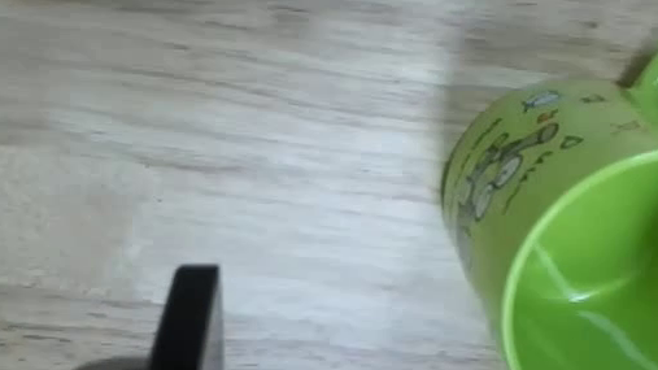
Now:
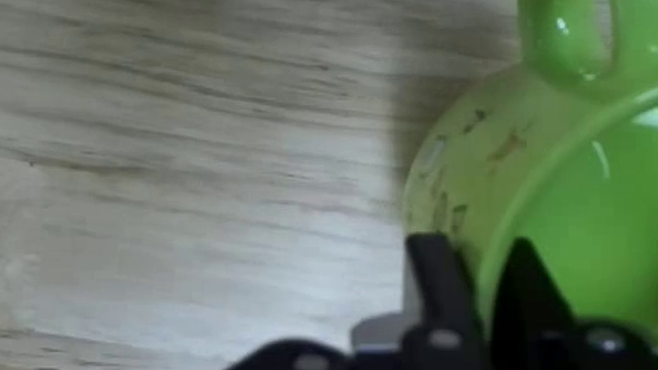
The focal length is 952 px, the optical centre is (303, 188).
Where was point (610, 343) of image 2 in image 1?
on the gripper
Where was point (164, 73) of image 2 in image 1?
[260, 88]
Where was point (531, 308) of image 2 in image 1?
on the gripper
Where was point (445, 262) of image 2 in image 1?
on the gripper
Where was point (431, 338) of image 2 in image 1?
on the gripper
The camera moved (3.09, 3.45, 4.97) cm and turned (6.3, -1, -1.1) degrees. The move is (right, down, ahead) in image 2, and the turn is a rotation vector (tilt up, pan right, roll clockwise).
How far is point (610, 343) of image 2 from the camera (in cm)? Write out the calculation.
Match in image 1: it moves with the camera, so can't triangulate
Estimated depth ≈ 12.8 cm
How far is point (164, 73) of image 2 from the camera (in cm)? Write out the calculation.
Match in image 1: (260, 88)
Lens distortion: small
Corrected for the turn = (260, 88) rotated by (-6.3, 1, 1.1) degrees = (278, 192)
Parallax in y = 192 − 73 = 119 px
Pixels from centre = 192 − 188 = 4 px
Depth = (focal length × move down − pixels from centre × move ahead) / parallax = (952 × 3.45 − 4 × 4.97) / 119 = (3284.4 − 19.88) / 119 = 3264.52 / 119 = 27.4 cm
